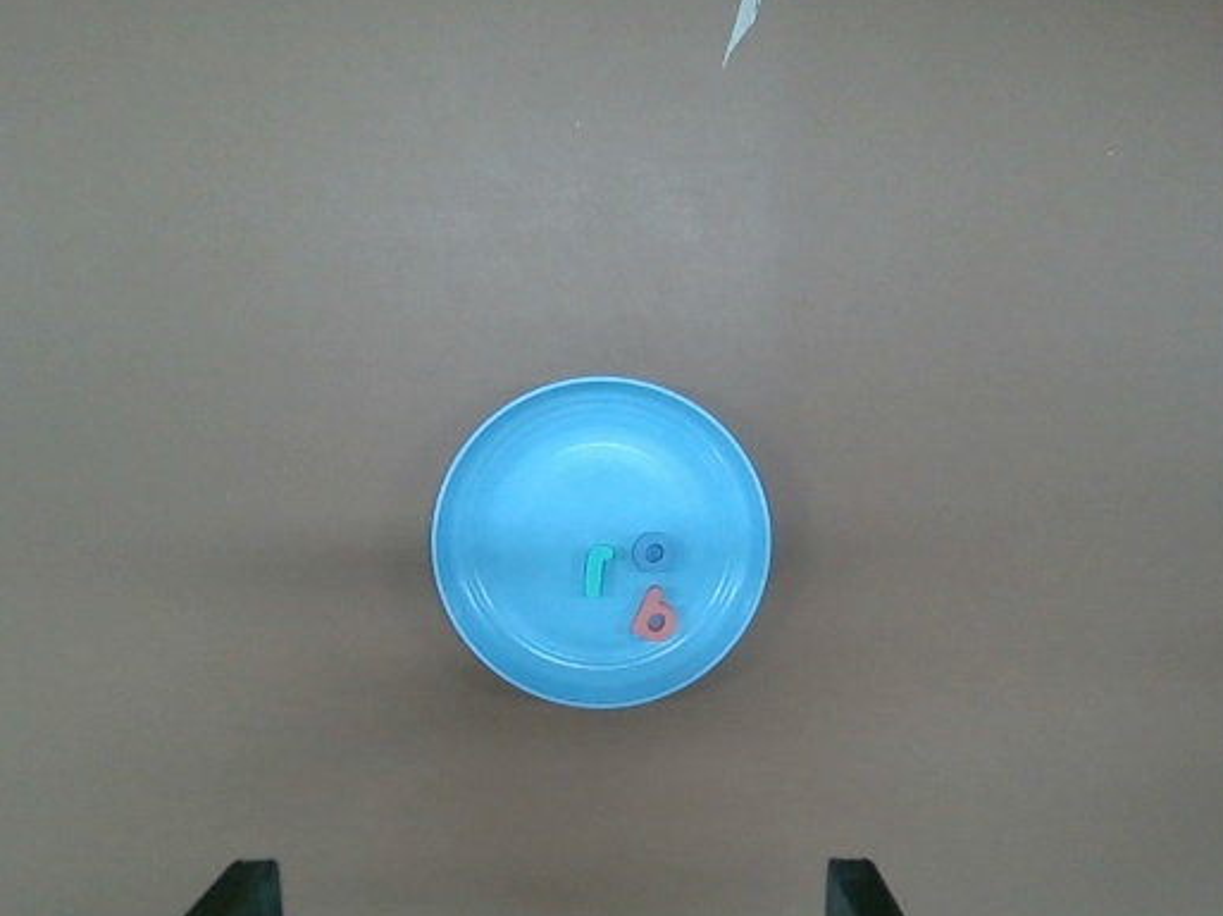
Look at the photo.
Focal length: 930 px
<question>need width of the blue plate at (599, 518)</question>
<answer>19.7 centimeters</answer>
